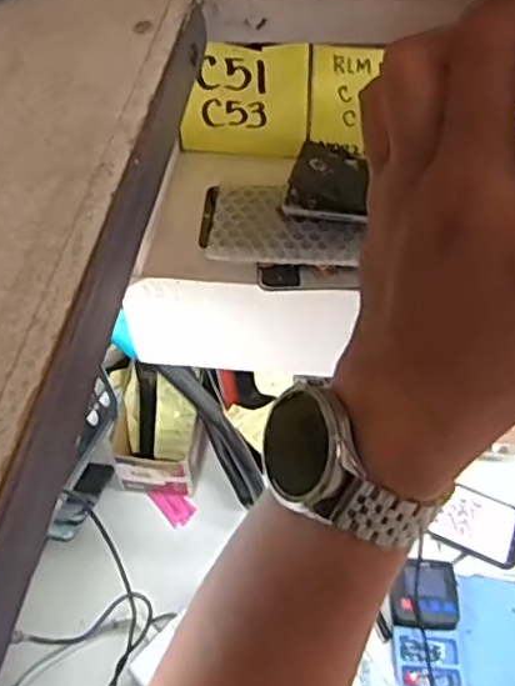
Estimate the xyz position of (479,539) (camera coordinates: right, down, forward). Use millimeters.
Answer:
(263, 232, 877)

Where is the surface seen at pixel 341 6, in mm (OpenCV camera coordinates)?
(27, -107, 218)

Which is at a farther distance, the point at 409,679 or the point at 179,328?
the point at 409,679

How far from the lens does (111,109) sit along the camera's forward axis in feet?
0.591

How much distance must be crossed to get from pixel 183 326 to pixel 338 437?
0.793 feet

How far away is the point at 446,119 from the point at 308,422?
0.120 meters

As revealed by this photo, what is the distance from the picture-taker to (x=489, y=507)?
90.1 centimetres

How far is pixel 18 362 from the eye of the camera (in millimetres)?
129

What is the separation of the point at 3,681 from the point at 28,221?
0.775m

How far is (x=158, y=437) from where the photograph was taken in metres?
0.927

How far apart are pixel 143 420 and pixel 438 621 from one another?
417 mm

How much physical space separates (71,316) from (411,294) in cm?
13.3

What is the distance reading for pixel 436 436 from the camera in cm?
24.8

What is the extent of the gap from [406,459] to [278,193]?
0.264m

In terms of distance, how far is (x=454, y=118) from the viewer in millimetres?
207

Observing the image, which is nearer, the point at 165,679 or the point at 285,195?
the point at 165,679

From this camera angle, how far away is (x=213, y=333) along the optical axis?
48.2 centimetres

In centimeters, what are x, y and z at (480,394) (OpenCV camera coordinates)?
(7.3, 1.6, 23.8)

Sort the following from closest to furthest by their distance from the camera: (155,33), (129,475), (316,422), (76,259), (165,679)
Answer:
(76,259), (155,33), (316,422), (165,679), (129,475)

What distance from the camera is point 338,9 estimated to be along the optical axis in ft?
0.718

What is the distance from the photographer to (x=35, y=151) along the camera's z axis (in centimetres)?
17.3

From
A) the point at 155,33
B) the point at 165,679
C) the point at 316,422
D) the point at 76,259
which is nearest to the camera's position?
the point at 76,259
